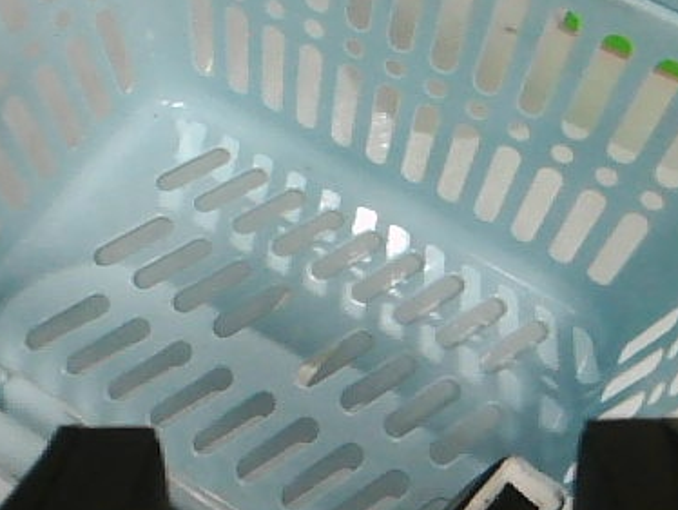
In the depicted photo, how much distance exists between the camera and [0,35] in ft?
1.107

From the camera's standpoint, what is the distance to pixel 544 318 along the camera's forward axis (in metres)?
0.411

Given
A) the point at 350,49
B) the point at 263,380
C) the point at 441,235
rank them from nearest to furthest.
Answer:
1. the point at 350,49
2. the point at 263,380
3. the point at 441,235

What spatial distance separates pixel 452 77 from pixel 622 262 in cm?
10.8

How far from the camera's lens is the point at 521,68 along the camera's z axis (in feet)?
1.061

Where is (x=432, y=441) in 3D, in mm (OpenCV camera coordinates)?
(40, 80, 383)

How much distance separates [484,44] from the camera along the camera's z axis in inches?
12.77

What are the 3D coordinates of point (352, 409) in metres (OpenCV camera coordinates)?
(0.006, 0.067, 0.388)

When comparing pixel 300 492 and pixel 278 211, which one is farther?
pixel 278 211

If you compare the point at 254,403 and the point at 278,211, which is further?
the point at 278,211

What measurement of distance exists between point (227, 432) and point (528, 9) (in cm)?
20.9

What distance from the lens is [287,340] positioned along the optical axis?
0.400m

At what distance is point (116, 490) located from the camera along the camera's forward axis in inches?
3.82

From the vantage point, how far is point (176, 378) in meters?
0.390

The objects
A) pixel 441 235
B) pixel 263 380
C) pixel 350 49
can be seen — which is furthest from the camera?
pixel 441 235

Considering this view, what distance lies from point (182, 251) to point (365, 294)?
0.287 ft

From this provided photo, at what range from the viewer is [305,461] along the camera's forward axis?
0.377 metres

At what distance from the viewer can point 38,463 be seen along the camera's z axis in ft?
0.334

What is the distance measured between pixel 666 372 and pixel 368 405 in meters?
0.130

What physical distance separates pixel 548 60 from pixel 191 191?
0.188m

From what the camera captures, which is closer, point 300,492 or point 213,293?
point 300,492

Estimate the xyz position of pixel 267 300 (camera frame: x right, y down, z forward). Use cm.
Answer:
(-3.3, 2.1, 40.8)

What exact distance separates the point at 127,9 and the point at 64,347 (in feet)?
0.489
